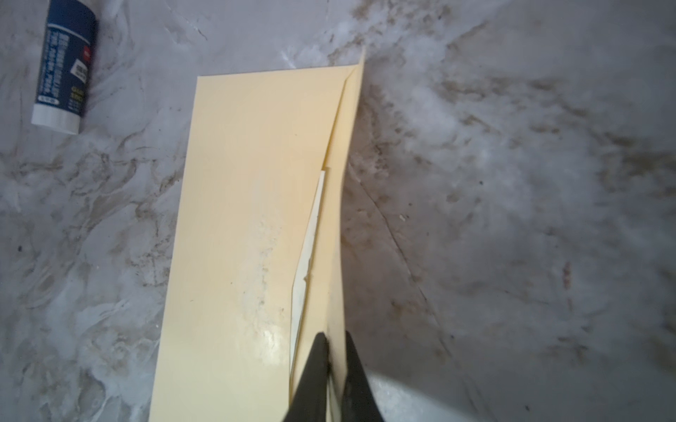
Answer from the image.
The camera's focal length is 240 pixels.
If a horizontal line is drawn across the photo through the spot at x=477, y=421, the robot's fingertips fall above it.
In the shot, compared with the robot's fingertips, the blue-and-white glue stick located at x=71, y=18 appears higher.
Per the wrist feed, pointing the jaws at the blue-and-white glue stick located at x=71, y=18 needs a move up.
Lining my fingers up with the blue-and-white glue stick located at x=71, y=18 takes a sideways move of 20.4 cm to the left.
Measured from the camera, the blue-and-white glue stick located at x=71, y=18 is 18.8 cm away.
